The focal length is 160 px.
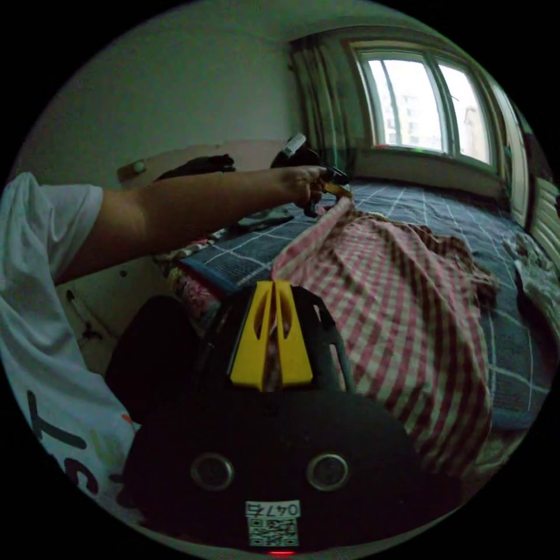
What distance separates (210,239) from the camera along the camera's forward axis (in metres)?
0.807

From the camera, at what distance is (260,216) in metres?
0.847
